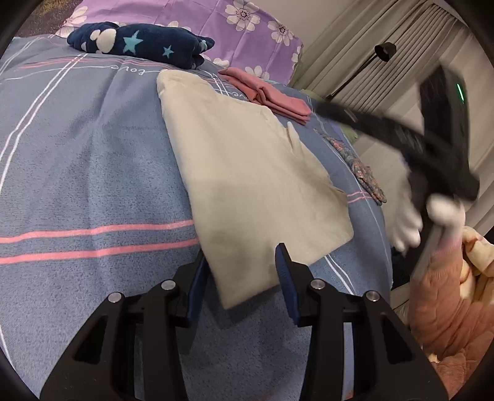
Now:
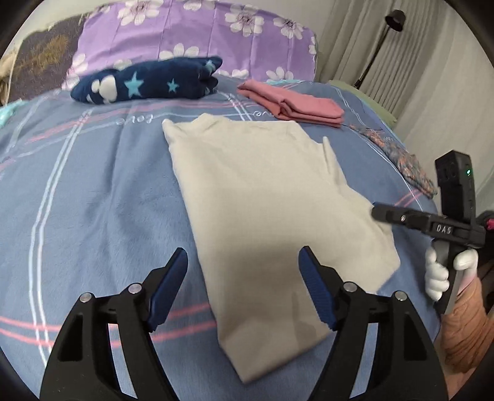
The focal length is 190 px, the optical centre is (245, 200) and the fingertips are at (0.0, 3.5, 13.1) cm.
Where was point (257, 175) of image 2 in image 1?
[233, 132]
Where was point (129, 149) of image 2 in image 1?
[120, 88]
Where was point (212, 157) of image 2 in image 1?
[200, 106]
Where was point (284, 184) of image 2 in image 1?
[255, 145]
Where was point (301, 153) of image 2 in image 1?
[271, 130]
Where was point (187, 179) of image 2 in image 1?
[178, 117]
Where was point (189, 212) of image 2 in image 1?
[175, 145]
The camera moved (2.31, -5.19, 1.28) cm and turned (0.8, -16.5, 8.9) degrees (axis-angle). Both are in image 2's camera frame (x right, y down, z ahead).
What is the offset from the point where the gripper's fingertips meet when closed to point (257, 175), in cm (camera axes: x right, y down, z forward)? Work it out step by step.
Match in image 1: (233, 132)
Lens distortion: too large to triangulate
Depth ~ 19.8 cm
Right of the camera = (x - centre x) * depth / focal length = (257 - 245) * 19.8 / 190 = 1.3 cm
Down from the camera = (y - centre y) * depth / focal length = (175 - 200) * 19.8 / 190 = -2.6 cm
Offset = (right, down, depth) - fingertips = (1.3, -2.6, 19.8) - (0.0, 3.5, 13.1) = (1.3, -6.1, 6.7) cm
Is that point where the fingertips would close? no
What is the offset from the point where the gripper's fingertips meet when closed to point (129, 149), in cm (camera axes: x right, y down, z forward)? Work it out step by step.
Match in image 1: (120, 88)
Lens distortion: too large to triangulate
Depth ~ 19.5 cm
Right of the camera ~ -14.2 cm
Down from the camera ~ -6.4 cm
Offset = (right, down, depth) - fingertips = (-14.2, -6.4, 19.5) - (0.0, 3.5, 13.1) = (-14.2, -9.9, 6.4) cm
Is that point where the fingertips would close? no
